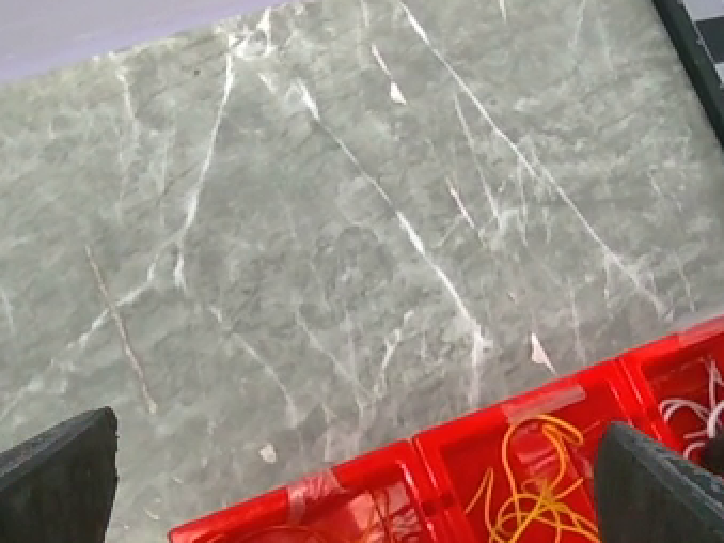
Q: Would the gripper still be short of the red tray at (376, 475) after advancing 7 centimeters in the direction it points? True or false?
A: true
